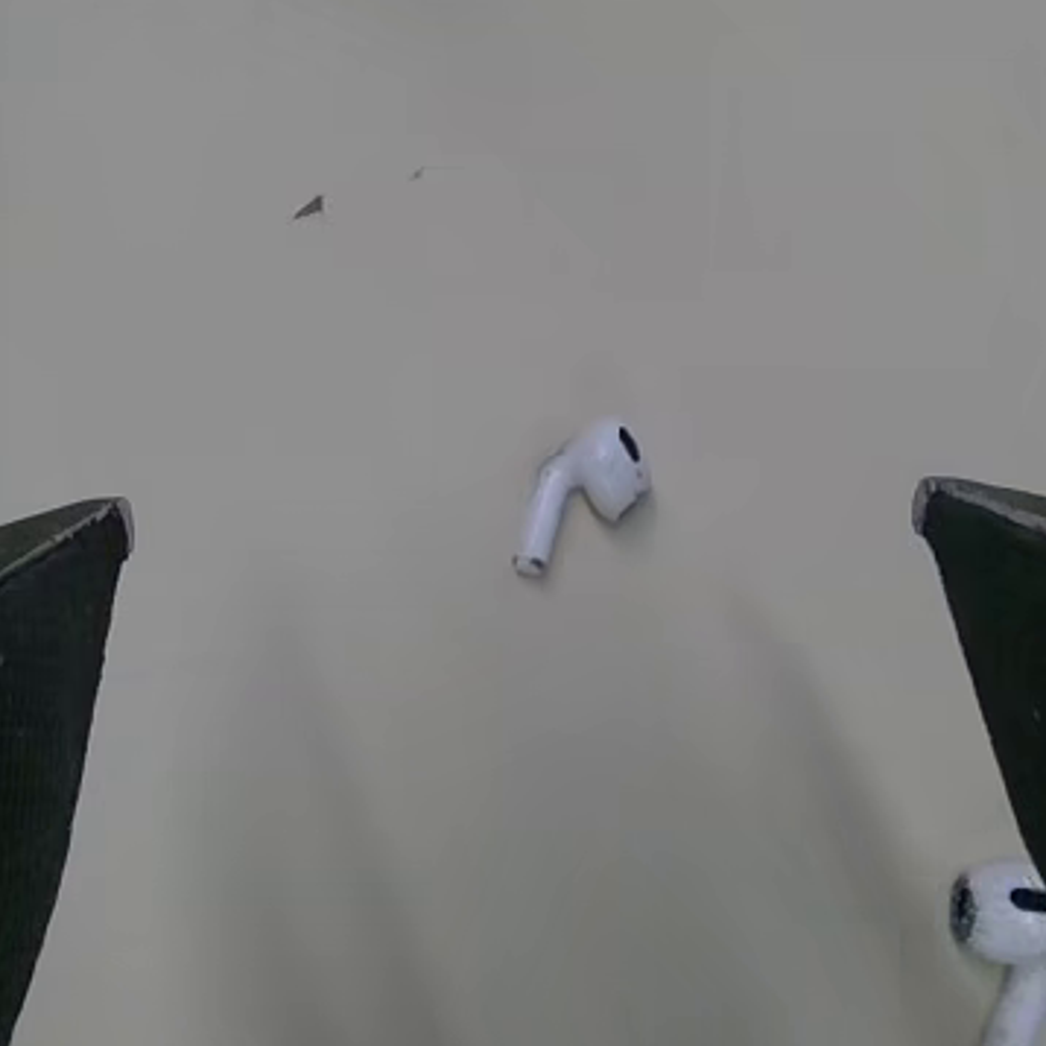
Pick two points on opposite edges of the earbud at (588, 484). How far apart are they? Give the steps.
True size: about 2.7 cm
Opposite edges: (517, 549), (634, 444)
Apparent size = sqrt((634 - 517)^2 + (549 - 444)^2) = 157 px
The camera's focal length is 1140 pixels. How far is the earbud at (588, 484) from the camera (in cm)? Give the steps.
Distance from the camera = focal length * true size / apparent size = 1140 * 2.7 / 157 = 19.6 cm
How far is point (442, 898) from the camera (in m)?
0.16
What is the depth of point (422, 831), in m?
0.17
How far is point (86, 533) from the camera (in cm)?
9.1
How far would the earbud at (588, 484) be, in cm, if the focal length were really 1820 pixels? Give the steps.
Distance from the camera = focal length * true size / apparent size = 1820 * 2.7 / 157 = 31.3 cm
